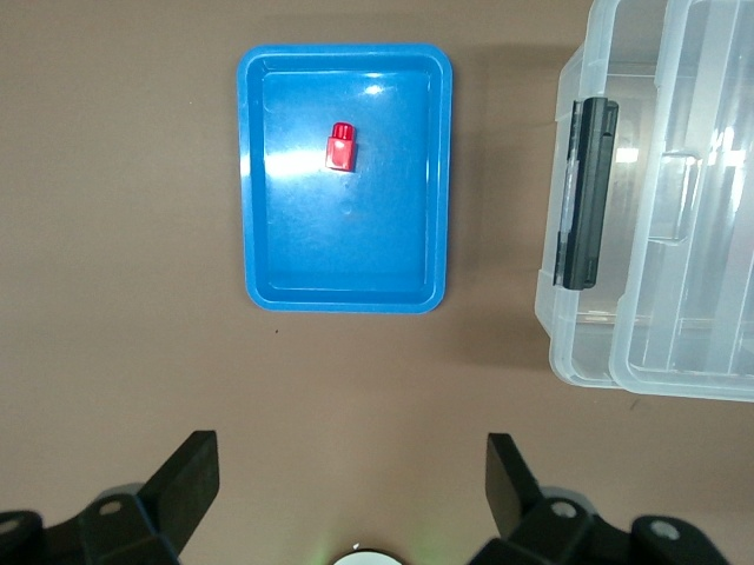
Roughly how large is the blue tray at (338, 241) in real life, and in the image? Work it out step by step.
Real size ≈ 32.8 cm
Opposite edges: (345, 45), (345, 311)
Size in the image = 311 − 45 = 266 px
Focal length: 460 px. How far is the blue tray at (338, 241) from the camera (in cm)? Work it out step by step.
Depth = focal length × real size / size in the image = 460 × 32.8 / 266 = 56.7 cm
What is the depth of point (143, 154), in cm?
60.6
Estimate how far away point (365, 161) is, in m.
0.597
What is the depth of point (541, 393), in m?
0.646
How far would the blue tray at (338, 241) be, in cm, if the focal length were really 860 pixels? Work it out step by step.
Depth = focal length × real size / size in the image = 860 × 32.8 / 266 = 106.0 cm
